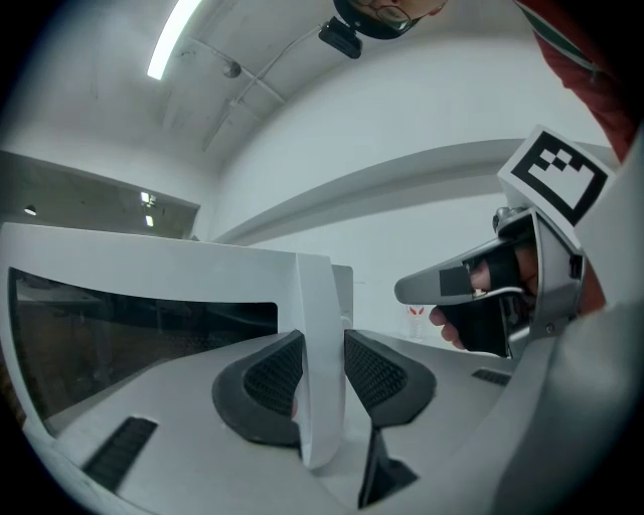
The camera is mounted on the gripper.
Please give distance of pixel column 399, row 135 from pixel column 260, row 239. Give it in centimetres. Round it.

126 centimetres

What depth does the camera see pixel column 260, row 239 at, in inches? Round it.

51 inches

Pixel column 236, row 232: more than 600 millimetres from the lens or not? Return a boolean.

true

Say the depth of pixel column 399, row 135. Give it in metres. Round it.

0.54 metres

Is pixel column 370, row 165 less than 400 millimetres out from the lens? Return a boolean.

false

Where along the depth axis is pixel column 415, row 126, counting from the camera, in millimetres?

503 millimetres

